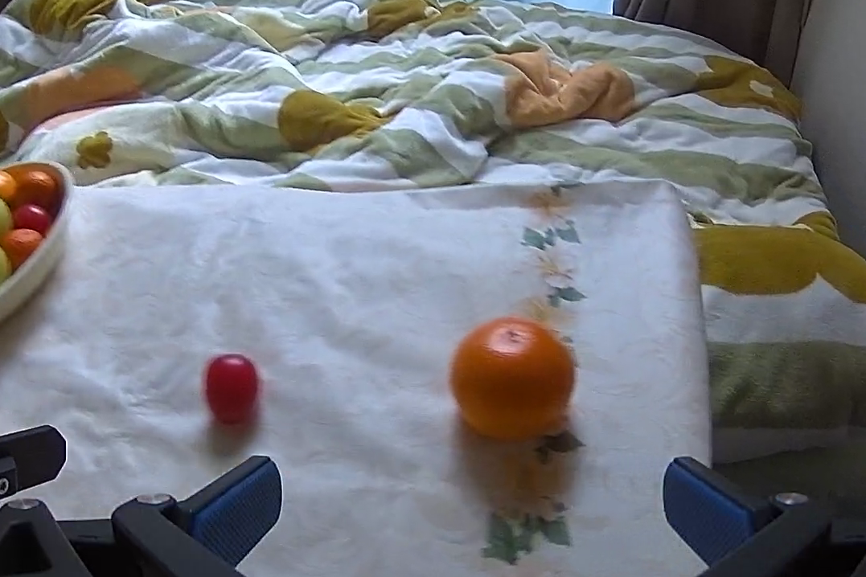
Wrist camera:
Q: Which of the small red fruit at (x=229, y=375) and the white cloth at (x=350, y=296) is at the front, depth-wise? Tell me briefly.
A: The closer one is the small red fruit.
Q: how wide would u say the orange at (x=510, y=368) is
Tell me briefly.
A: About 54 millimeters.
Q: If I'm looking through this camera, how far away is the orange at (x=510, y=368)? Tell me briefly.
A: Maybe 251 millimeters.
